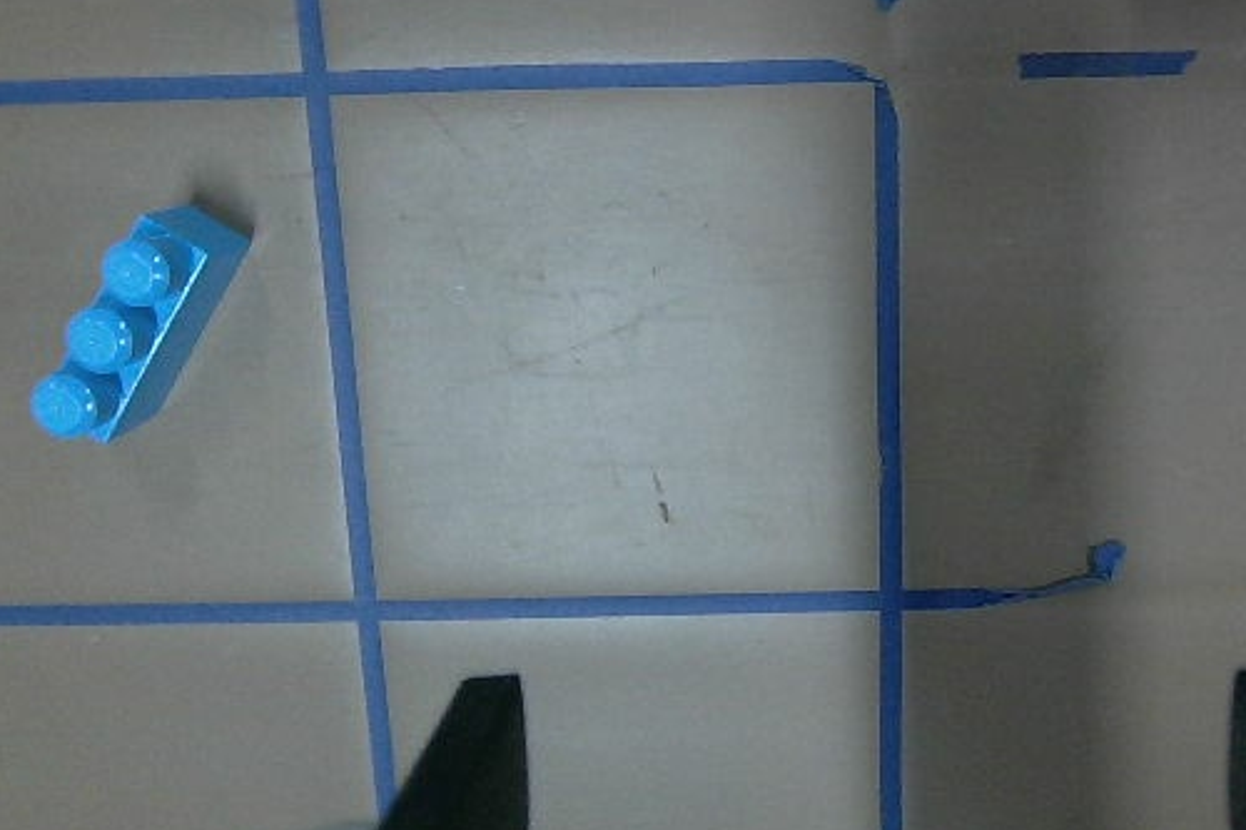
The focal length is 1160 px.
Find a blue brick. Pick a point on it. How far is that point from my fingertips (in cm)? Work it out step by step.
Where the fingertips would meet: at (883, 685), depth ≈ 16.0 cm
Blue brick: at (165, 277), depth ≈ 45.2 cm
Ahead = object depth - fingertip depth = 45.2 - 16.0 = 29.2 cm
Right of the fingertips ≈ -25.9 cm
Down from the fingertips ≈ -5.5 cm
Straight-line distance = √(ahead² + right² + down²) = √(29.2² + (-25.9)² + (-5.5)²) = 39.4 cm
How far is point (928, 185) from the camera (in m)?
0.496
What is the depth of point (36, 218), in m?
0.497
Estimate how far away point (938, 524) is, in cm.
52.5
